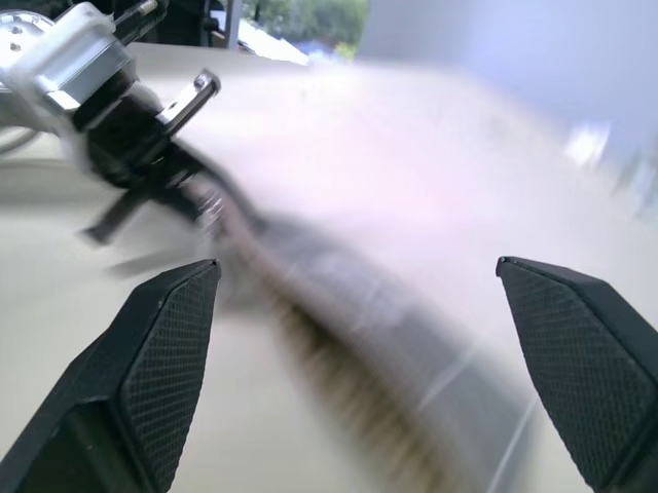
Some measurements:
[request] What's the distance from my viewpoint to the spot at x=203, y=263?
[reply] about 10 centimetres
[request] Work out how far the spot at x=152, y=337 is from the camera's viewpoint.
[reply] about 7 centimetres
[request] For the spot at x=94, y=232 and the spot at x=542, y=379, which is farther from the camera?
[reply] the spot at x=94, y=232
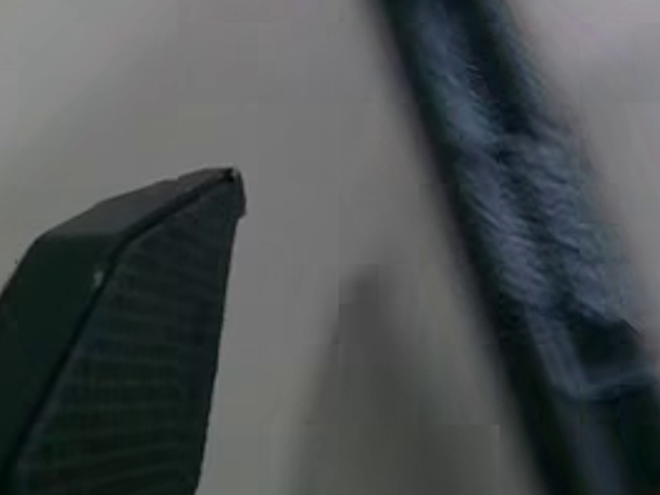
[request] What's the distance from my viewpoint to the marker at x=500, y=129?
[reply] about 11 centimetres
[request] Work out how far the spot at x=380, y=468 is from the camera's viewpoint.
[reply] about 11 centimetres
[request] For the spot at x=91, y=471 and the spot at x=355, y=350, which is farther from the camera?
[reply] the spot at x=355, y=350
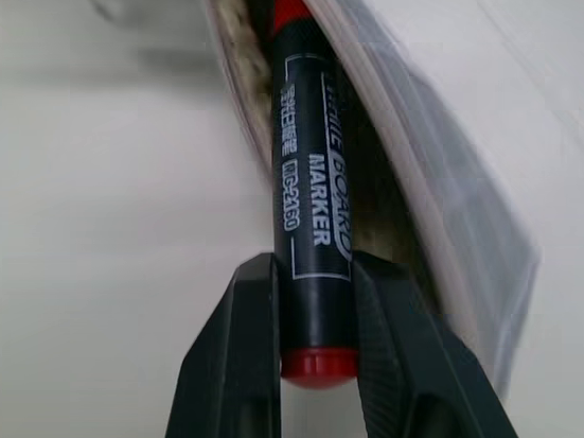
[request] What's the distance from my viewpoint to the red marker at x=306, y=186?
[reply] about 10 centimetres
[request] Work out how far the spot at x=421, y=300 is from the camera's viewpoint.
[reply] about 7 centimetres
[request] For the spot at x=276, y=337 and the spot at x=284, y=68, which is farther from the camera?
[reply] the spot at x=284, y=68
